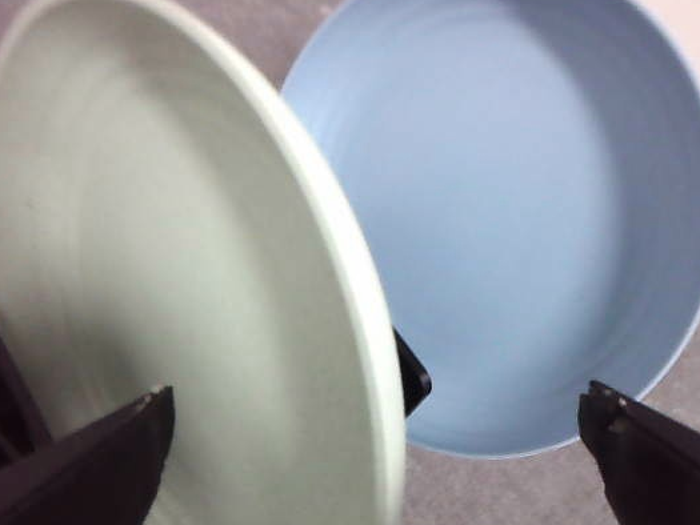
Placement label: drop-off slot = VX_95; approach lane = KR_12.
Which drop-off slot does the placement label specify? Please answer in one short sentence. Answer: The specified drop-off slot is VX_95.
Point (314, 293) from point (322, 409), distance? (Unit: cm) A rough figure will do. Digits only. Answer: 3
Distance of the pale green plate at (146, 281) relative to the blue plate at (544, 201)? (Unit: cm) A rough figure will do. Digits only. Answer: 15
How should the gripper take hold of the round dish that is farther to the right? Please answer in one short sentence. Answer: It should grasp the dish gently by its raised rim and keep it level.
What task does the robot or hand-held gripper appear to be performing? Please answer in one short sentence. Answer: It appears to be handling round dishes, possibly to move or stack them.
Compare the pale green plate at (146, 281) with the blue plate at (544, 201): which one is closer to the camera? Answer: pale green plate
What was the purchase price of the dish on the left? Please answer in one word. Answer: Unknown
